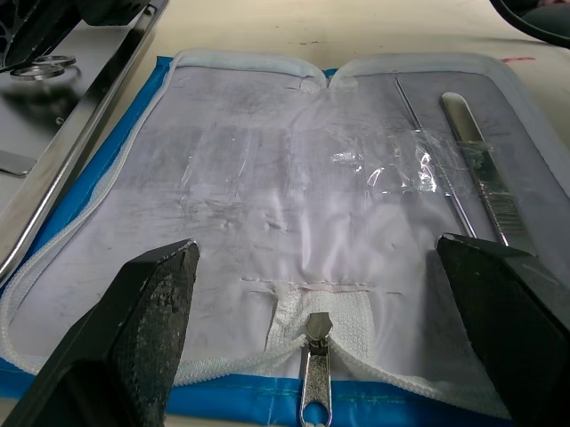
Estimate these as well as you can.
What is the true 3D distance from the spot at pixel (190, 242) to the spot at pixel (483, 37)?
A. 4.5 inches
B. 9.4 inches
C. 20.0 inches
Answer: B. 9.4 inches
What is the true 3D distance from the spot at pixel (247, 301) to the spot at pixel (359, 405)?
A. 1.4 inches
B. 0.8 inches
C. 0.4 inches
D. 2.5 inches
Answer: A. 1.4 inches
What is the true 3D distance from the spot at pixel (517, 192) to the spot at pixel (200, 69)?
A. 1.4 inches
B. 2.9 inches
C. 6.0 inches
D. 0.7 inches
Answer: C. 6.0 inches
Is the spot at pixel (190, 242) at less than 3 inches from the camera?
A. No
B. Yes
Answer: A. No
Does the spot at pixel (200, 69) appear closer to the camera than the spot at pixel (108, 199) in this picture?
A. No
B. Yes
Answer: A. No
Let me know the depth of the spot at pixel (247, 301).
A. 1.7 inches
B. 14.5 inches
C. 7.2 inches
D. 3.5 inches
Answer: D. 3.5 inches
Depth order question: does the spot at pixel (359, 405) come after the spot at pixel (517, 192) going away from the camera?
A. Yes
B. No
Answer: B. No
